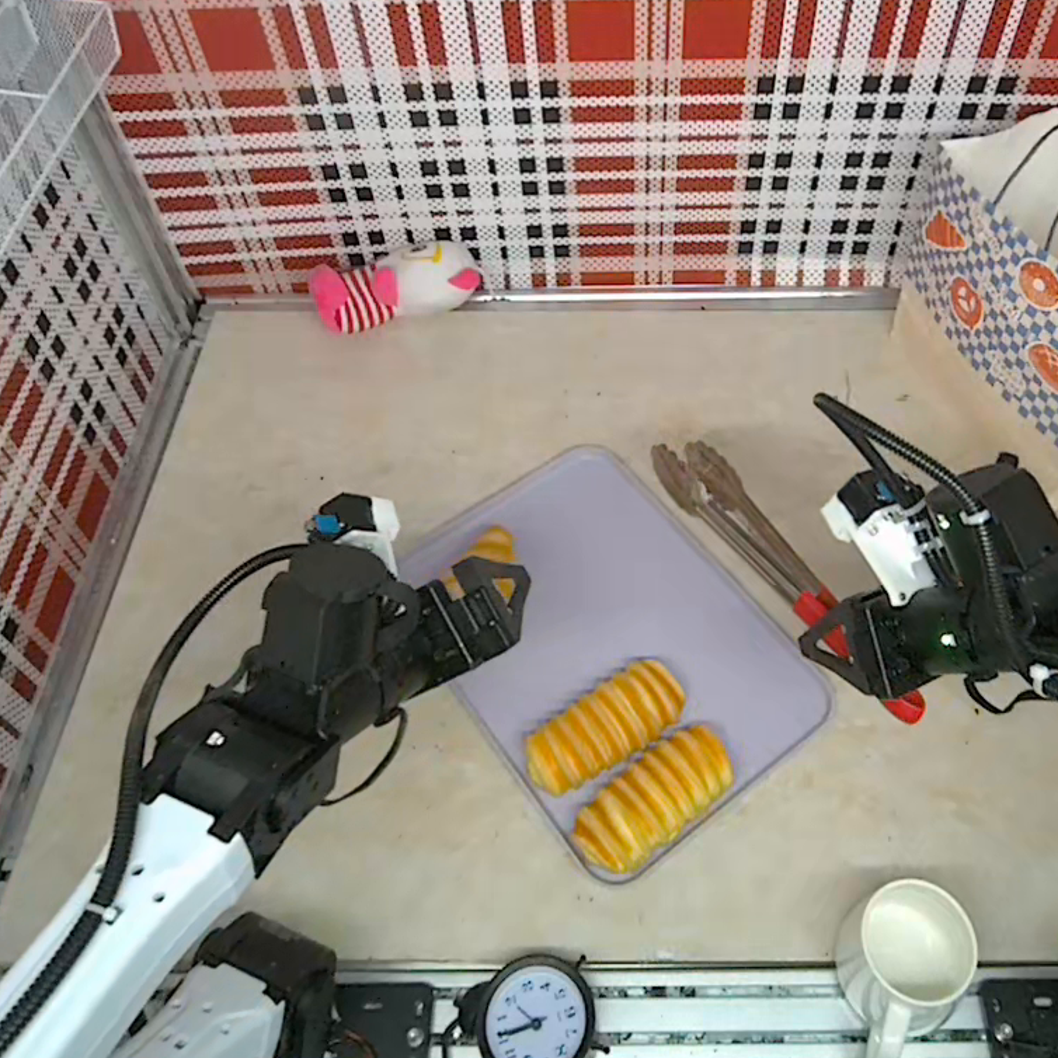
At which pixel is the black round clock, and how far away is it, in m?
(525, 1033), 0.728 m
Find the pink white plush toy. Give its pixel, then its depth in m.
(348, 299), 1.151 m
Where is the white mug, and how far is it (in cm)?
(908, 954), 78.6 cm
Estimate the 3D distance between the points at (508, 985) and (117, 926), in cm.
36.2
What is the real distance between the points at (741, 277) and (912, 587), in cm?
63.7
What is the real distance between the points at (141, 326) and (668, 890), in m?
0.851
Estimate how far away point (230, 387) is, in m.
1.179
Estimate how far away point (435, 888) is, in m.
0.823
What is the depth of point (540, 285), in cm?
128.5
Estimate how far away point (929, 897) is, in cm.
74.1
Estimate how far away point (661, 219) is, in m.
1.219
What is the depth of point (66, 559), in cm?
103.1
